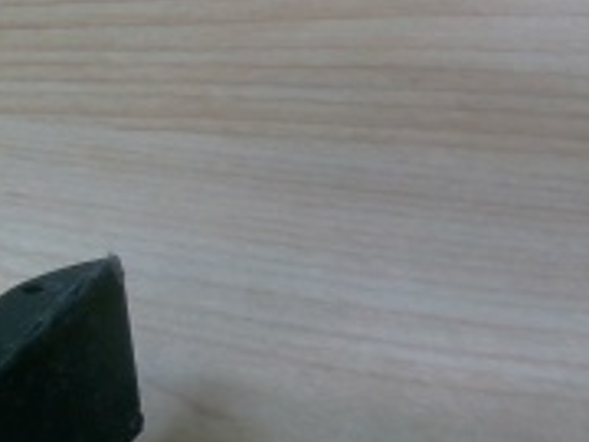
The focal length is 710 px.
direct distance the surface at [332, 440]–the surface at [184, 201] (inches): 2.0
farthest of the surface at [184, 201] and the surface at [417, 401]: surface at [184, 201]
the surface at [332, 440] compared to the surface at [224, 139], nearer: surface at [332, 440]
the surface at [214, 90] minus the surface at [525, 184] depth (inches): 0.9
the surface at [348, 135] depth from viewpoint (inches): 5.3
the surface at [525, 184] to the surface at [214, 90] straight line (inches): 2.5
